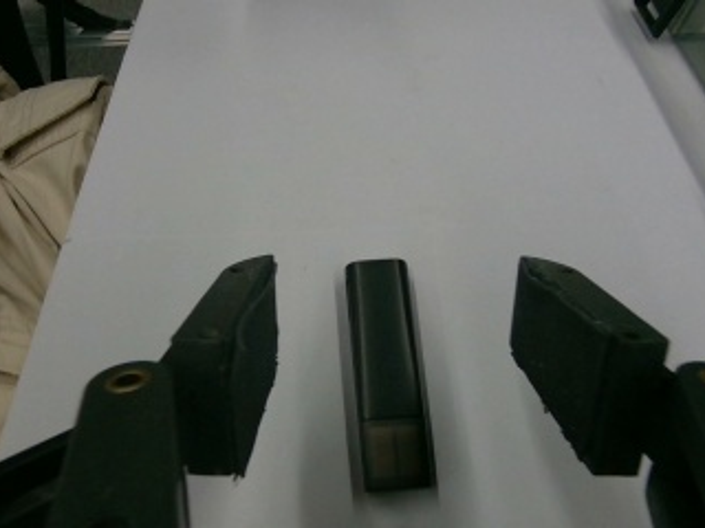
### Where along the depth axis is the small black stick at pixel 388,368, counting from the camera? Report lengths in cm.
12.4 cm

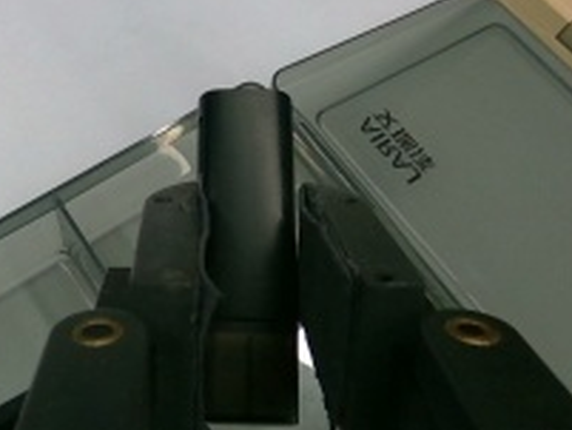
### Where along the depth axis is the spot at pixel 411,101, counting from the camera? Report lengths in cm.
21.6 cm

